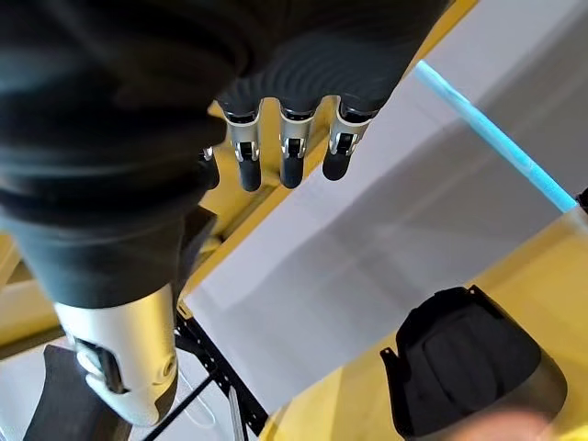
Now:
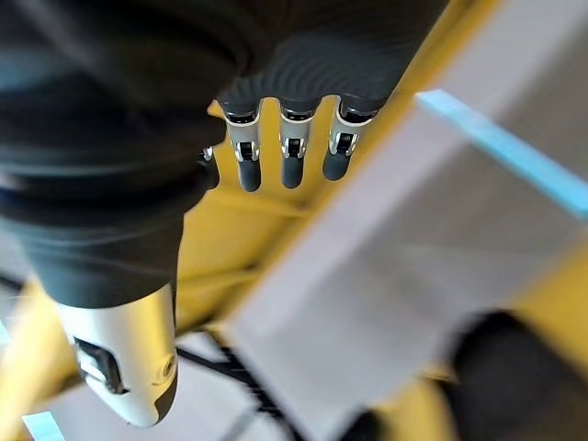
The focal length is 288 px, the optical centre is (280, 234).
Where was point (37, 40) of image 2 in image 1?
on the gripper
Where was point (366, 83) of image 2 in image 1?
on the gripper
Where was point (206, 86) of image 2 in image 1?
on the gripper
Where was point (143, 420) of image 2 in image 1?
on the gripper
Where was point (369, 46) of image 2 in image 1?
on the gripper
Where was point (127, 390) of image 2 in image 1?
on the gripper
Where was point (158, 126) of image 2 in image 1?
on the gripper
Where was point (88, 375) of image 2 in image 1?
on the gripper
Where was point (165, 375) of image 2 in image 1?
on the gripper
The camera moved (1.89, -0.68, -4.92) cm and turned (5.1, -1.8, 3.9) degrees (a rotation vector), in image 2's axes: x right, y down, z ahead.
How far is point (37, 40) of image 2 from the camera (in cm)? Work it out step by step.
Match in image 1: it moves with the camera, so can't triangulate
Depth by eye ≈ 3.7 cm
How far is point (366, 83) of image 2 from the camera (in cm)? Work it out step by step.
Match in image 1: it moves with the camera, so can't triangulate
Depth by eye ≈ 8.7 cm
